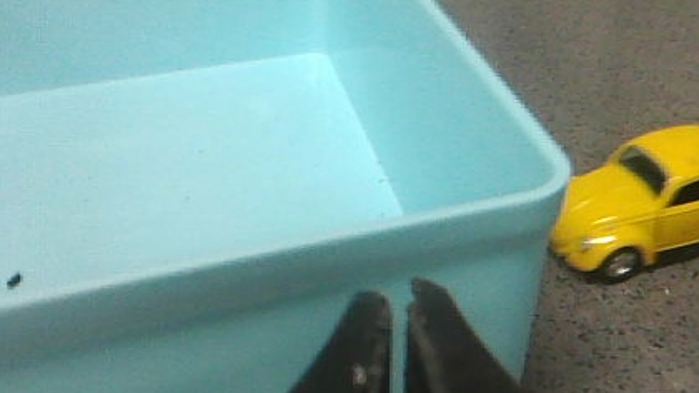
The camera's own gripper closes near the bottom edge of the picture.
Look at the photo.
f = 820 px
**Along the approach axis only, how far from the fingertips to the blue box located at x=167, y=122? No need to be exact. Say it as you would aloud.**
Thirty-one centimetres.

**Is the blue box located at x=167, y=122 to the gripper's left or to its right?**
Left.

